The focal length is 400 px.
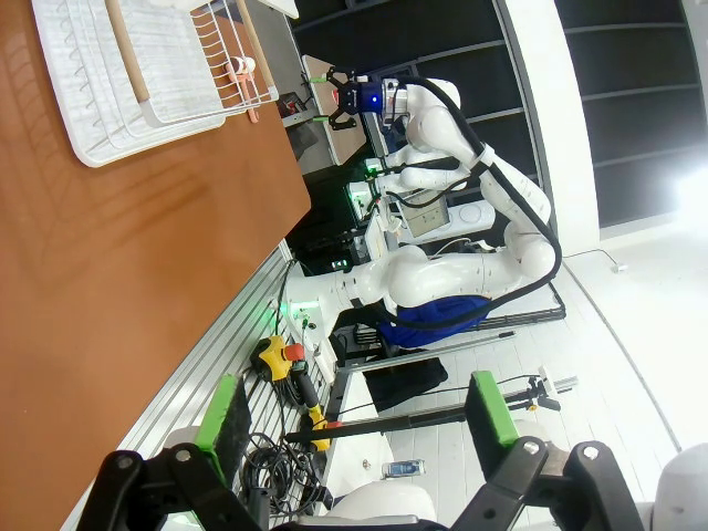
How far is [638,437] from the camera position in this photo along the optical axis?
5.314 ft

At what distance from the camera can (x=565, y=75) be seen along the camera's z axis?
3.02 metres

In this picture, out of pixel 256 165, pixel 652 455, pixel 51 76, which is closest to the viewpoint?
pixel 51 76

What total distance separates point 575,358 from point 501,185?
2.13 meters

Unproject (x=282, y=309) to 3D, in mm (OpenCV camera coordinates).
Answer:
(-182, 97, 1018)

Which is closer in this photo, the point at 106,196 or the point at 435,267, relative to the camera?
the point at 106,196

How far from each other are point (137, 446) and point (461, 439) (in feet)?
6.51

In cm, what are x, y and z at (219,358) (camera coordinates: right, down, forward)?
(-26.2, 17.1, 74.2)

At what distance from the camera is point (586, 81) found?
305.2 cm

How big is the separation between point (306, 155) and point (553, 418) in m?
2.26

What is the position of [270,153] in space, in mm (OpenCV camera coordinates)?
(-235, -334, 1086)

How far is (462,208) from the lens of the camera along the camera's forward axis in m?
3.59

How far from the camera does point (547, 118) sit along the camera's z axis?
320.8 cm

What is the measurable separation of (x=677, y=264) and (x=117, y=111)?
381.5 cm

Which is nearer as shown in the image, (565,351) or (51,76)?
(51,76)

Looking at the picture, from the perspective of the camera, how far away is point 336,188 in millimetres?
2093

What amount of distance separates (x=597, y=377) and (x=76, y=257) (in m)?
2.64

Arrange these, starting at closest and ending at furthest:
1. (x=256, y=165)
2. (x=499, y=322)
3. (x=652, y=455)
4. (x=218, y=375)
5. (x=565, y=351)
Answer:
(x=218, y=375)
(x=256, y=165)
(x=652, y=455)
(x=565, y=351)
(x=499, y=322)

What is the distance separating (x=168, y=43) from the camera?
0.64 m

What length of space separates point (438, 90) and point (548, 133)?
3.09 meters

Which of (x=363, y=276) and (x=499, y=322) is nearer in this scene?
(x=363, y=276)

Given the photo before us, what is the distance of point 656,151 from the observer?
3.14m

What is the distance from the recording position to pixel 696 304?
2176 mm
